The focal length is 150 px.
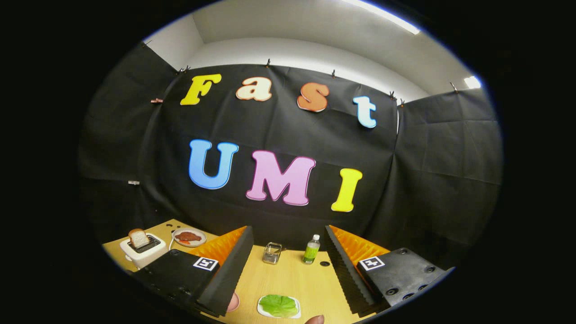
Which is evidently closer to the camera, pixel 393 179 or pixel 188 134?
pixel 188 134

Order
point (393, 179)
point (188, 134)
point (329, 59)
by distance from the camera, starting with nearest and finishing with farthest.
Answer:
point (188, 134), point (393, 179), point (329, 59)

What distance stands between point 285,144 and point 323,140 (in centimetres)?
22.6

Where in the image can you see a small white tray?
[262, 310]

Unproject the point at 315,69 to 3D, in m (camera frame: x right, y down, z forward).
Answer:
(0.192, -0.926, 0.951)

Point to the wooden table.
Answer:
[292, 279]

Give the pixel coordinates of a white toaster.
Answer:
(141, 254)

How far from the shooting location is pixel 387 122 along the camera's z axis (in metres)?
0.89

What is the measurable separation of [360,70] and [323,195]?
1386 mm

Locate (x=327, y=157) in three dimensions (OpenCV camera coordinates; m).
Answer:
(0.202, -0.069, 0.825)

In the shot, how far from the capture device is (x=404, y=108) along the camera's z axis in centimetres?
87.1

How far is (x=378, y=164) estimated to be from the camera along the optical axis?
863mm

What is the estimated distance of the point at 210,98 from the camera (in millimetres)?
776

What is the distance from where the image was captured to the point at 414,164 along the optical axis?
2.372 ft

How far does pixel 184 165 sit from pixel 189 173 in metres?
0.07

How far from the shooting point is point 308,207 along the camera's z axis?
809 mm

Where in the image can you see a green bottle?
(311, 249)

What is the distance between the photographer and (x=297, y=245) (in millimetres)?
798

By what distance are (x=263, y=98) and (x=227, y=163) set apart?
0.50 m

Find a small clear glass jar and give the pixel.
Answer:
(272,253)

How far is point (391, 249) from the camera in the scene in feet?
2.23

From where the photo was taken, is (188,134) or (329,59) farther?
(329,59)
